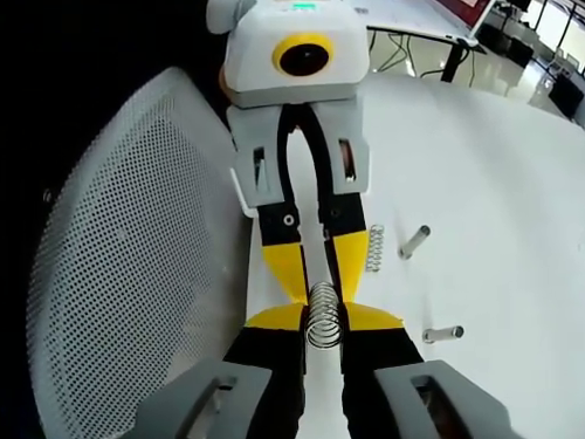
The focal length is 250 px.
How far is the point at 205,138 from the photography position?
0.25m

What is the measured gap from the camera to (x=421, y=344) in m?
0.21

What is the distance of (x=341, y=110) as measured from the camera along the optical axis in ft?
0.45

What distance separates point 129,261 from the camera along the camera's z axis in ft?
0.54

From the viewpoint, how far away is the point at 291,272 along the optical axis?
13.5 centimetres

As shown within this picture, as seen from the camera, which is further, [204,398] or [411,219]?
[411,219]

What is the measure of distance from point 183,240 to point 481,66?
154.48 inches

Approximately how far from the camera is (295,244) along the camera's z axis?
5.29 inches

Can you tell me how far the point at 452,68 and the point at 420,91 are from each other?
239mm

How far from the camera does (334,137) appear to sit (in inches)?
5.44

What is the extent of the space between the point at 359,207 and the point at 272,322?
0.261 ft

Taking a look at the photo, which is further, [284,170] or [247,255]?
[247,255]

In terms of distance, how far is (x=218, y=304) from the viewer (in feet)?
0.81

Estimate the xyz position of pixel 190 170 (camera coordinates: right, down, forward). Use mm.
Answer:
(-104, -47, 232)

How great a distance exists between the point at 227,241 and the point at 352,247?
17.7cm

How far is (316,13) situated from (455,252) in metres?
0.29

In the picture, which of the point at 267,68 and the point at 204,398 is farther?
the point at 267,68

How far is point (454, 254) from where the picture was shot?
251 millimetres

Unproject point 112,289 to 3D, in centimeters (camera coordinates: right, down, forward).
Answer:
(-13.7, 5.6, 14.7)

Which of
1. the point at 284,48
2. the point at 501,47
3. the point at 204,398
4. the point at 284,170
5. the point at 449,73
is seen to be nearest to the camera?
the point at 204,398

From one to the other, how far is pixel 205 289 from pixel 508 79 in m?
4.24

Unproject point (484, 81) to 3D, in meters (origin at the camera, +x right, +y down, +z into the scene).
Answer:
(2.257, -1.600, 1.930)

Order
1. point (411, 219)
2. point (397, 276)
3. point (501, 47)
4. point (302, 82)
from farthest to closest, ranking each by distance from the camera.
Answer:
point (501, 47) > point (411, 219) > point (397, 276) > point (302, 82)
